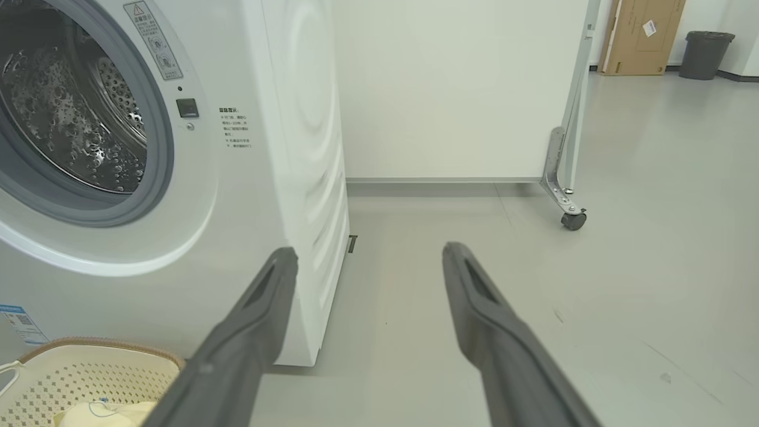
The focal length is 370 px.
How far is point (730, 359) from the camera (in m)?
0.618
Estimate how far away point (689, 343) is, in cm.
65.5
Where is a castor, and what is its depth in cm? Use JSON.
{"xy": [573, 220], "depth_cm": 98.1}
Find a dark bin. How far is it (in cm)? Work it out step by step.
Position in the image: (704, 52)
Endpoints: (685, 51), (722, 58)
Apparent size = √((722 − 685)² + (58 − 51)²) = 38 px
Actual size ≈ 24.3 cm
Depth = focal length × actual size / apparent size = 370 × 24.3 / 38 = 236.6 cm
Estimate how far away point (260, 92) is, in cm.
39.2
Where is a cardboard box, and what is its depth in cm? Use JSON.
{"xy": [644, 19], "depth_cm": 247.5}
